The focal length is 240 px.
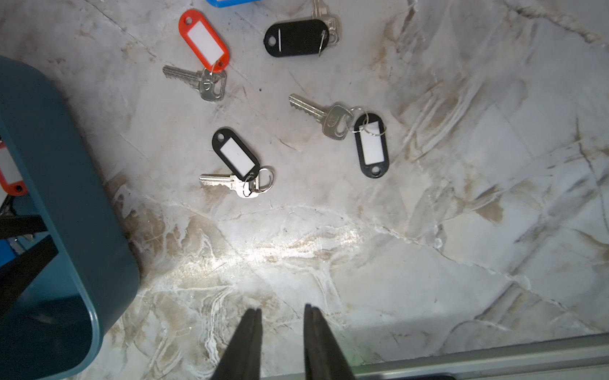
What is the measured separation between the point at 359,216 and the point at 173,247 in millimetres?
173

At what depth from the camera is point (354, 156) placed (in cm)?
20.3

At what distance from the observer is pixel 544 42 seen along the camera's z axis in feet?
0.604

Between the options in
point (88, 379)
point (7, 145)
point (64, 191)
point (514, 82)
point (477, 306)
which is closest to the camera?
point (7, 145)

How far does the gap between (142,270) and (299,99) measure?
211 mm

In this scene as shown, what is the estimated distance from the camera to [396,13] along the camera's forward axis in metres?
0.180

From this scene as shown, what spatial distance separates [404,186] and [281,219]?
10.5 cm

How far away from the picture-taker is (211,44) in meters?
0.181

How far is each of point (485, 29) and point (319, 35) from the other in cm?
11.7

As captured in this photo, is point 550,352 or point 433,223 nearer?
point 433,223

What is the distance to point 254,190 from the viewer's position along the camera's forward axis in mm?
209

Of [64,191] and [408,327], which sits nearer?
[64,191]

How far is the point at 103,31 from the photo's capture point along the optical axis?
0.595 ft

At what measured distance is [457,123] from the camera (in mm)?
197

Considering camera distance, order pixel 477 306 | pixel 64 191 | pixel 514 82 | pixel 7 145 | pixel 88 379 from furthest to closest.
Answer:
pixel 88 379
pixel 477 306
pixel 514 82
pixel 64 191
pixel 7 145

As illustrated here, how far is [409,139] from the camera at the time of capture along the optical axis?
199 mm

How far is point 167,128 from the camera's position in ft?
0.651

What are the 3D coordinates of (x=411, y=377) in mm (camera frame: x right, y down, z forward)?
(101, 166, 248)

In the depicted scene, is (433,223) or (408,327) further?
(408,327)

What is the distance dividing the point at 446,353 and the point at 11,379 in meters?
0.372

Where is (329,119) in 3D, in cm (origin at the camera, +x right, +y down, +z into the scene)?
(1.9, -5.3, 19.6)

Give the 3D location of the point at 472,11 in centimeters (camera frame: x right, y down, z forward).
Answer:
(11.8, -11.8, 18.0)

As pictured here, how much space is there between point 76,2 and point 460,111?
1.025ft
